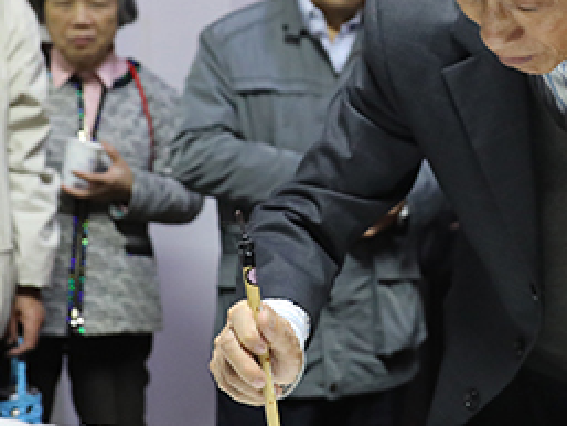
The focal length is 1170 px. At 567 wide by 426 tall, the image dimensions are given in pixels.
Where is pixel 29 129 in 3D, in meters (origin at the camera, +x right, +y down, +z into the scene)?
(-0.49, -0.16, 2.23)

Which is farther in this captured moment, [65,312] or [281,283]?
[65,312]

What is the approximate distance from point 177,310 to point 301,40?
1.26 m

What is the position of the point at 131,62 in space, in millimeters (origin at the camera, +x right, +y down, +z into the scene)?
(-349, -345, 2674)

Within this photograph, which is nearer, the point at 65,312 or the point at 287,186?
the point at 287,186

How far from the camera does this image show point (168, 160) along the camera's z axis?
102 inches

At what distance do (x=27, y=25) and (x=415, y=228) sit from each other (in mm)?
838

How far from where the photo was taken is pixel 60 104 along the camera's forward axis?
253 centimetres

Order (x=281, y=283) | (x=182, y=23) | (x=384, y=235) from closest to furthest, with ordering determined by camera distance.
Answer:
(x=281, y=283) → (x=384, y=235) → (x=182, y=23)

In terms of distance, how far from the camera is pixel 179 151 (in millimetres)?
2306

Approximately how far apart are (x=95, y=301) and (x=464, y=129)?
129 centimetres

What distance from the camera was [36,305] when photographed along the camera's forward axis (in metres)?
2.25

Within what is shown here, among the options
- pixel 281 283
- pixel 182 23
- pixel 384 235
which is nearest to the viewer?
pixel 281 283

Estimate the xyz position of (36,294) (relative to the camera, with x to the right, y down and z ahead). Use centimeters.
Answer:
(-48, 16, 226)

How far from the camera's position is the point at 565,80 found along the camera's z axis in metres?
1.35

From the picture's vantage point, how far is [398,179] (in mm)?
1493

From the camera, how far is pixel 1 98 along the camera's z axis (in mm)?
2142

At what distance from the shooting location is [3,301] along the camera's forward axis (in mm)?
2128

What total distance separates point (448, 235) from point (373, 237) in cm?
46

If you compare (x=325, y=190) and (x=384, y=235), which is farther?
(x=384, y=235)

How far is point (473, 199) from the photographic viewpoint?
1422mm

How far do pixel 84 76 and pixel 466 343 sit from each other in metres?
1.33

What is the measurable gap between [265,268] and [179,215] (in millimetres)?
1273
